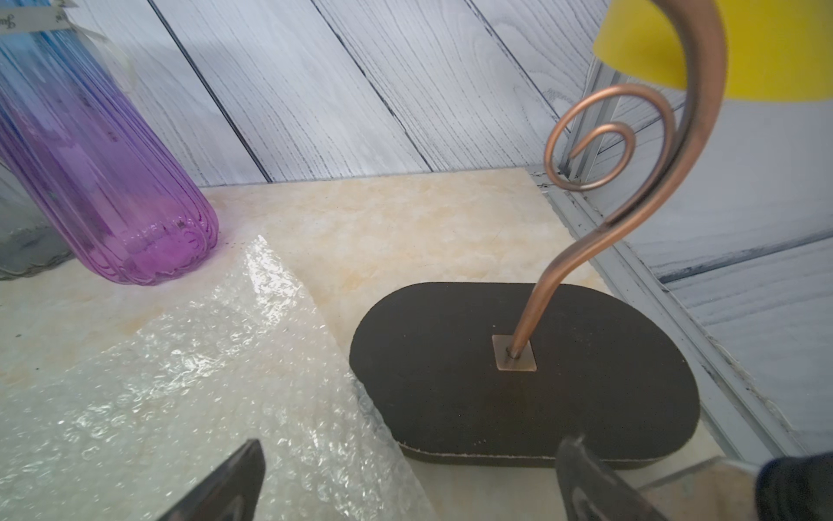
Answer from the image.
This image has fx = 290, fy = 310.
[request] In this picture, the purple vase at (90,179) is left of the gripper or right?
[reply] For the purple vase at (90,179), it's left.
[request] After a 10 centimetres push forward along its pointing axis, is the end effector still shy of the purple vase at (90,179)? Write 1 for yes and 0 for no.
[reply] 1
